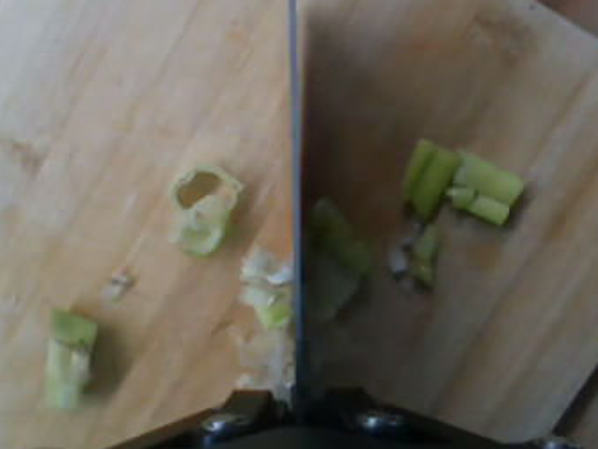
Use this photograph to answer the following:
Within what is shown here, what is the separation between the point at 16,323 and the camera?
0.283 metres

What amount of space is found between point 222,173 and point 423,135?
0.222 feet

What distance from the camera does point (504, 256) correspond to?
10.54 inches

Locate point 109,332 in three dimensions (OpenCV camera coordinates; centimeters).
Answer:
(-6.6, 3.7, 28.2)

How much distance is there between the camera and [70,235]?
276mm

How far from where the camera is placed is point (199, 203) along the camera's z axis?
0.886 feet

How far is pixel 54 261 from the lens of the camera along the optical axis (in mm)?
278

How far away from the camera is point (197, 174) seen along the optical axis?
0.879 ft

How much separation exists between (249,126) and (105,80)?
0.050 m

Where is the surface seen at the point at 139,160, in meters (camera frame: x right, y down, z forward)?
(-0.054, -0.022, 0.270)

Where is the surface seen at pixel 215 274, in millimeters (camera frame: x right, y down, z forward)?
(-28, 17, 275)

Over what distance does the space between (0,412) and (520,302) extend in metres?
0.185

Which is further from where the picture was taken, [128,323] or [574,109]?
[128,323]

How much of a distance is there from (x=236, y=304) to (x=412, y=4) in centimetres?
11.6

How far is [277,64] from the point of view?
0.261 m

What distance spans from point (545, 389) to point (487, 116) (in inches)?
3.75

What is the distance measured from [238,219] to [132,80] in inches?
2.28

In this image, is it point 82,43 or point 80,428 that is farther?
point 80,428

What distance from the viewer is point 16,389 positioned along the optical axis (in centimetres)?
28.8

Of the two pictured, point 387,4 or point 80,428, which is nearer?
point 387,4

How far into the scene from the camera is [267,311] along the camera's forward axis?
0.273 m
